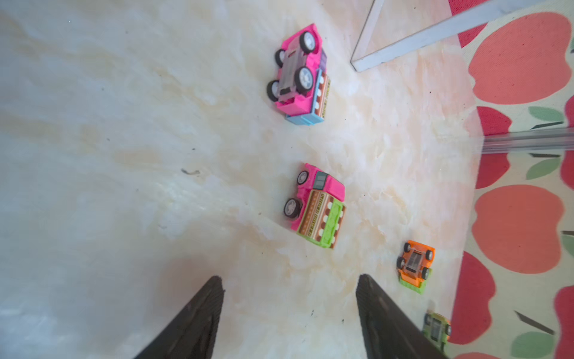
Seen from the camera, in which direction would pushing the pink-green truck at 320,207 sideways never bring it nearer to the orange truck at 415,266: right or left?
Left.
Switching sharp focus from the overturned pink-blue truck at 298,78 to the green truck at 436,330, should the focus distance move nearer or farther?
Farther.
Suppose the pink-green truck at 320,207 is moved to where the orange truck at 415,266 now sits. Which way does it go in the image, left or right?
Right.
If the items were listed from top to bottom as they appear in the image, would the overturned pink-blue truck at 298,78 come before the orange truck at 415,266?
Yes.
Suppose the image is rotated 180 degrees. Which of the overturned pink-blue truck at 298,78 or the pink-green truck at 320,207 would end up nearer the top edge?
The pink-green truck.
Suppose the overturned pink-blue truck at 298,78 and the green truck at 436,330 swapped positions. From the camera's view, which side of the overturned pink-blue truck at 298,78 would the green truck at 436,330 sit on, left or right?
Left.
